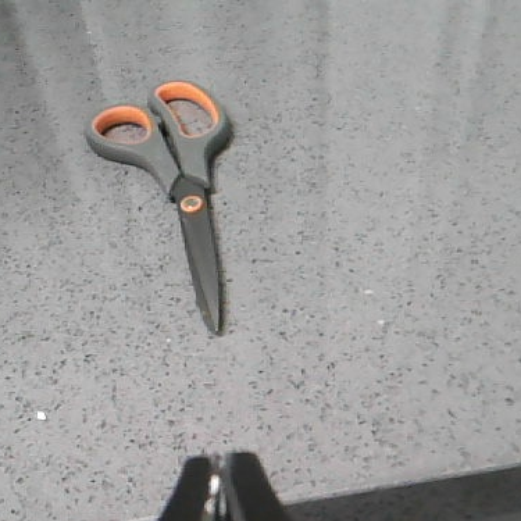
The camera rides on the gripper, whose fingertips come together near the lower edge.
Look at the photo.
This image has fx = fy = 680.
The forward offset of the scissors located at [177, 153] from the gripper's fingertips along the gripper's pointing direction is 275 millimetres.
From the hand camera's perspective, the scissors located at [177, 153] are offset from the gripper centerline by 26 millimetres up.
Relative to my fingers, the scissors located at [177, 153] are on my left.
